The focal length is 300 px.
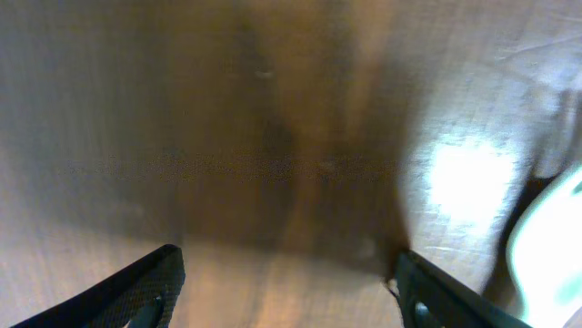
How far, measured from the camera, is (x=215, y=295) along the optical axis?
0.377 feet

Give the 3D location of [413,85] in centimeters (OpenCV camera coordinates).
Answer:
(3.1, -1.9, 7.3)

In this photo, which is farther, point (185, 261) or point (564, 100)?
point (185, 261)

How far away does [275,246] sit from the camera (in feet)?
0.330

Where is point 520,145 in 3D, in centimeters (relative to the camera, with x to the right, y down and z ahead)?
(6.0, -0.4, 7.5)

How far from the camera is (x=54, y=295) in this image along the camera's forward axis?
131mm

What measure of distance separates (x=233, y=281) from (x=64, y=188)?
0.069 metres

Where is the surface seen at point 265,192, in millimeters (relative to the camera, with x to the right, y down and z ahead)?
(-7, 9, 92)

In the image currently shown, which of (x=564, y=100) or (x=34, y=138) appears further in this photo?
(x=34, y=138)

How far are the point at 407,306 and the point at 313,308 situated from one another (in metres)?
0.037

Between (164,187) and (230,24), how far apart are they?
5.6 cm

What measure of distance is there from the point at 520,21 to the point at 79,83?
0.380ft

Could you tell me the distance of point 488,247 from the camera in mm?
89

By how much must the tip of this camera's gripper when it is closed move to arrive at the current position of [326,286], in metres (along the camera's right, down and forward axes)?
(0.014, 0.009, 0.010)

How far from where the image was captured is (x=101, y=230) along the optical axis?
11.0 cm

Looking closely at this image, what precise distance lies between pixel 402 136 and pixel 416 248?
0.125ft

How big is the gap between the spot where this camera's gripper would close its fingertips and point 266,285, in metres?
0.019

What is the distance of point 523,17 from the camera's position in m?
0.064

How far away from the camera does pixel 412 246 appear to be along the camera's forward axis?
3.64 inches

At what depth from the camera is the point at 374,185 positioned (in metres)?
0.086

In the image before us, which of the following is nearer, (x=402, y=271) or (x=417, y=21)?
(x=417, y=21)

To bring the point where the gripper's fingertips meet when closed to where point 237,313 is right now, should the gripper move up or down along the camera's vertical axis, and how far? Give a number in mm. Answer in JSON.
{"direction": "down", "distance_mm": 26}

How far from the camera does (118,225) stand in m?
0.108

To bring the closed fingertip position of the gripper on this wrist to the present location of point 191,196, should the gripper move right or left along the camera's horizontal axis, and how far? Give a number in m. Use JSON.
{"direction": "left", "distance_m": 0.032}

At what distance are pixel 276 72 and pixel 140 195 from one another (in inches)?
2.49
